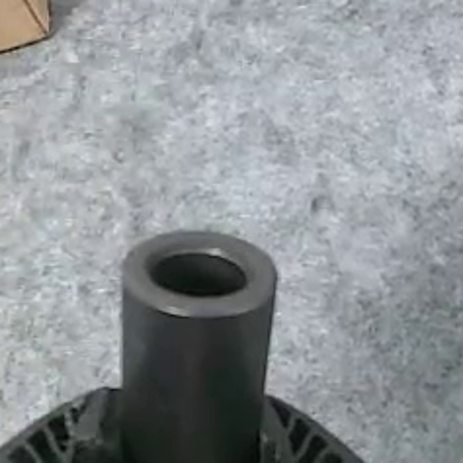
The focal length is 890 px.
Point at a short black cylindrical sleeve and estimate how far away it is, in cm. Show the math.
Position in the image: (196, 360)
Edges: (122, 379), (264, 379)
Span in pixels = 264 − 122 = 142 px
Actual span ≈ 1.9 cm
Depth = focal length × actual span ÷ span in pixels = 890 × 1.9 ÷ 142 = 11.9 cm
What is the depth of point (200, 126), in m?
0.269
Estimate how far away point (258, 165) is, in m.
0.260
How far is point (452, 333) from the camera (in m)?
0.229
